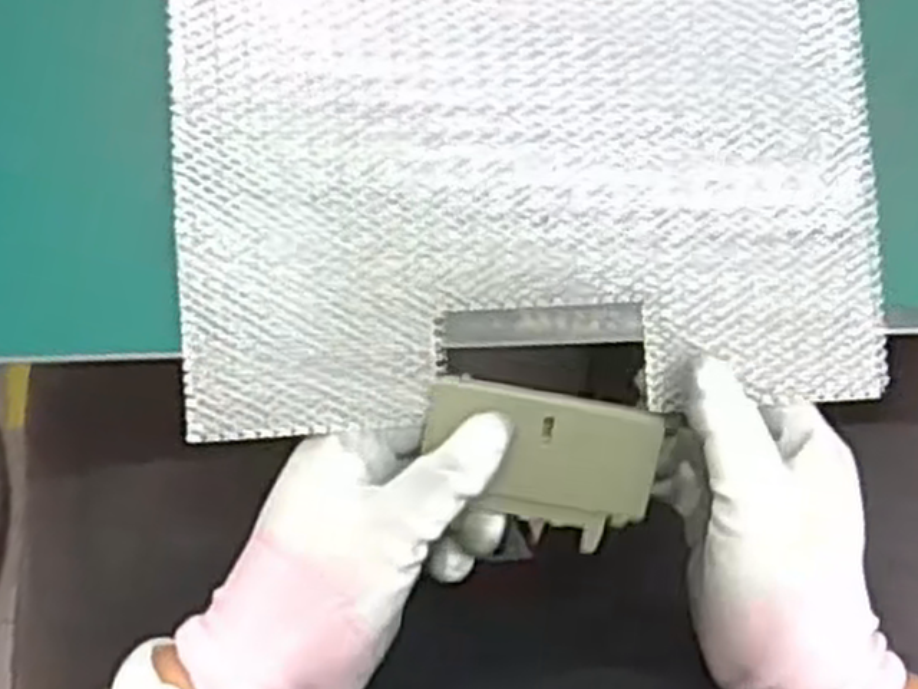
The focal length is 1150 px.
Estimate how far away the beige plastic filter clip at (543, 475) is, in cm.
42.6
